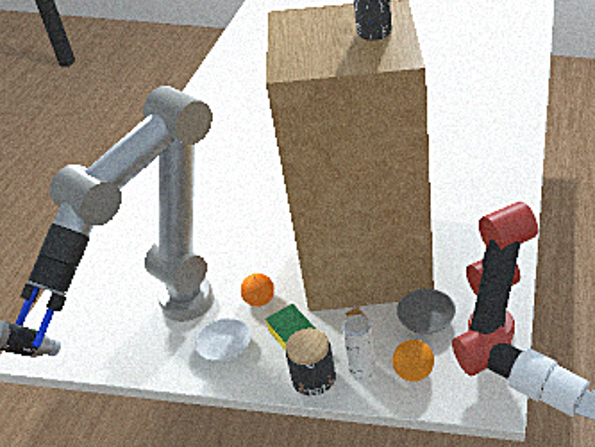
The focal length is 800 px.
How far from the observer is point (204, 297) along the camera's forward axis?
5.764 ft

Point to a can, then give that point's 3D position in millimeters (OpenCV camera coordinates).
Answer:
(360, 345), at (118, 230, 1504)

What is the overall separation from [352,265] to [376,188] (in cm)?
20.2

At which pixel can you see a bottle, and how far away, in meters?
(16, 340), 1.478 meters

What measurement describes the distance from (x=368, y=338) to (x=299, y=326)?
192mm

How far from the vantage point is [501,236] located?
1332mm

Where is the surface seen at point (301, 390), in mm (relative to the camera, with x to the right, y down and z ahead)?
(8, 321, 1552)

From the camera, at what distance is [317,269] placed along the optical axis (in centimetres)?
164.6

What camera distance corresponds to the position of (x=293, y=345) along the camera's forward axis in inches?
59.80

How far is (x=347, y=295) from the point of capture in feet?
5.571

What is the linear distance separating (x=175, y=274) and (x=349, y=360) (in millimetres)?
396

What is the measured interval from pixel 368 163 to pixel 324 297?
35.8 cm

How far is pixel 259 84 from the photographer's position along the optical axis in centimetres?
246.8

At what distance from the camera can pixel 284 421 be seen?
2.581 meters

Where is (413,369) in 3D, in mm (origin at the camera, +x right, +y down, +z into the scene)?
(219, 275, 1500)

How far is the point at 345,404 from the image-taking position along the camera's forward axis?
60.26 inches

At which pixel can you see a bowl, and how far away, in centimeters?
(426, 310), 167.7 centimeters
